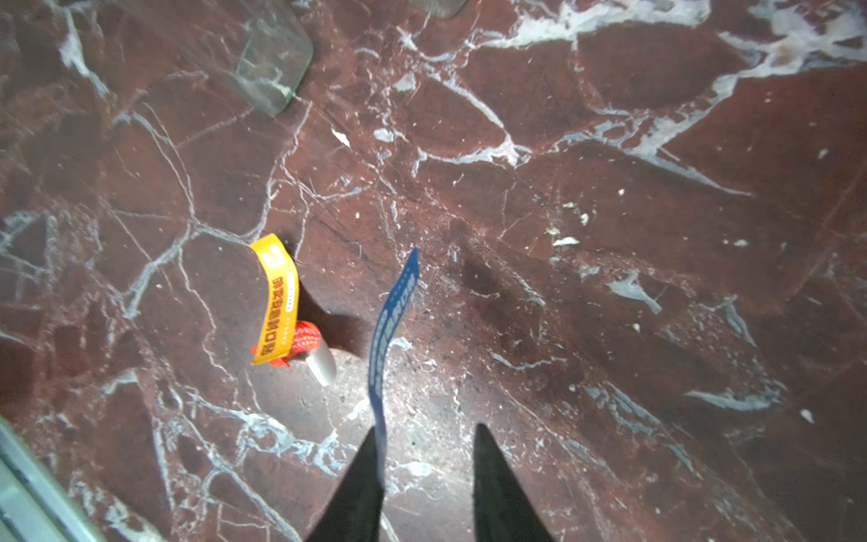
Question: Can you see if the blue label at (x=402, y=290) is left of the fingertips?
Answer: Yep.

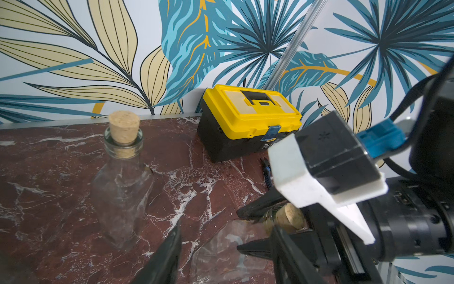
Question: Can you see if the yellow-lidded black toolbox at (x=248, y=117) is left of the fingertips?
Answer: Nope.

